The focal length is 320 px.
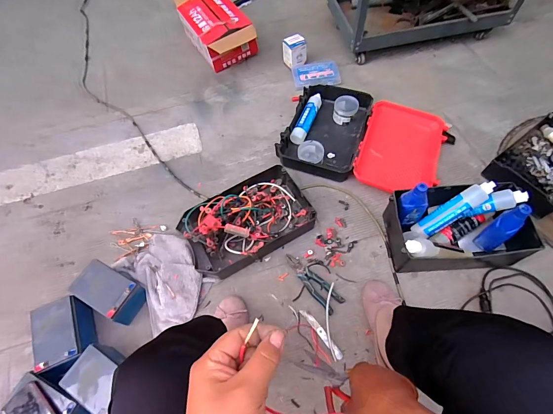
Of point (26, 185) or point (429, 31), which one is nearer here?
point (26, 185)

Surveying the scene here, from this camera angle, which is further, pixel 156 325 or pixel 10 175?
pixel 10 175

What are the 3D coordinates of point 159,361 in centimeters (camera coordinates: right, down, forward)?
(-13.3, 17.5, 36.1)

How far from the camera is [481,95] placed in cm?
118.1

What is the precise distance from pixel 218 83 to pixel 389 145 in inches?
28.11

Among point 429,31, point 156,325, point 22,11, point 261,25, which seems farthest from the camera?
point 22,11

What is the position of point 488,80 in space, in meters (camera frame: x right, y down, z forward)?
(0.781, -0.468, 1.173)

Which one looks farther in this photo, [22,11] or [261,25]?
[22,11]

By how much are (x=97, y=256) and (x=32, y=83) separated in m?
0.907

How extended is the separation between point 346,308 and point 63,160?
1.068 meters

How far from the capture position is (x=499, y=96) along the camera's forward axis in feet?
3.809

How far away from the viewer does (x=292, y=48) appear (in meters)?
1.241

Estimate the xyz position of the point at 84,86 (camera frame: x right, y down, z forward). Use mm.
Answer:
(-796, -501, 1317)

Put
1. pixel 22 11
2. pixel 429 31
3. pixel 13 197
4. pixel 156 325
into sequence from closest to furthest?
pixel 156 325, pixel 13 197, pixel 429 31, pixel 22 11

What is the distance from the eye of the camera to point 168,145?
1.129 metres

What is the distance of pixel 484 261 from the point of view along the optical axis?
859 millimetres

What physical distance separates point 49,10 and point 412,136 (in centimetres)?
184.6

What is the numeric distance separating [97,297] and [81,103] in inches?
34.09

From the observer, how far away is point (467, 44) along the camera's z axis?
4.302ft

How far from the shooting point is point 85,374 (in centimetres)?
69.3

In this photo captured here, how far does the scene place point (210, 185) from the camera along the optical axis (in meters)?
1.034

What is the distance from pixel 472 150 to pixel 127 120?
123.1 cm

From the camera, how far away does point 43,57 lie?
1.397 m
